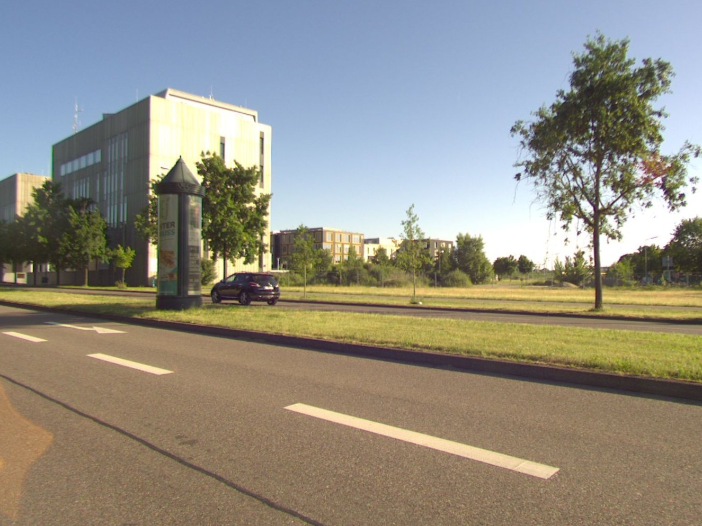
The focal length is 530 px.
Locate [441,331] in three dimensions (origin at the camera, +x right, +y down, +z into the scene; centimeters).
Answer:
(190, 140, 1091)

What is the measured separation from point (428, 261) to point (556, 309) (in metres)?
7.09

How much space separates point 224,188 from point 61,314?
915 inches

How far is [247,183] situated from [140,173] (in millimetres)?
35203

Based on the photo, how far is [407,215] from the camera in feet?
94.9

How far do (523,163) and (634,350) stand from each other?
18.0m

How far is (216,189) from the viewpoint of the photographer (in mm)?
41059

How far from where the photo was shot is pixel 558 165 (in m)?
24.1

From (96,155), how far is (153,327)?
250ft

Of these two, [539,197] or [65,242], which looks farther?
[65,242]

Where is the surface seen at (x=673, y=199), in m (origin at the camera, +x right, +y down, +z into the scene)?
(12.01, -2.31, 18.67)

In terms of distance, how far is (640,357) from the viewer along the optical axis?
7.09 metres

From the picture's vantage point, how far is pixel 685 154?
67.7ft

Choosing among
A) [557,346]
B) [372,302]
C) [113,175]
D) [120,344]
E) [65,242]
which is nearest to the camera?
[557,346]

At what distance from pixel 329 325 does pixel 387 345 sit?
3.82 m

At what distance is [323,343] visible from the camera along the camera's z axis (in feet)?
33.0

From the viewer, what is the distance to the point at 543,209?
23.5 m

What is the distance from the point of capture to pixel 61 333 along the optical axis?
1500 cm

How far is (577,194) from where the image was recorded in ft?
72.3

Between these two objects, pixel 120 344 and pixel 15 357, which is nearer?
pixel 15 357

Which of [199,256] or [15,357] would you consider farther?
[199,256]

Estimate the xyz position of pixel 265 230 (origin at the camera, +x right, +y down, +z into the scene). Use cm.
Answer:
(-658, -244, 4190)

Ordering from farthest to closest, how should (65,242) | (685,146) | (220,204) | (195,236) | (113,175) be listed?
(113,175) > (65,242) > (220,204) > (685,146) > (195,236)
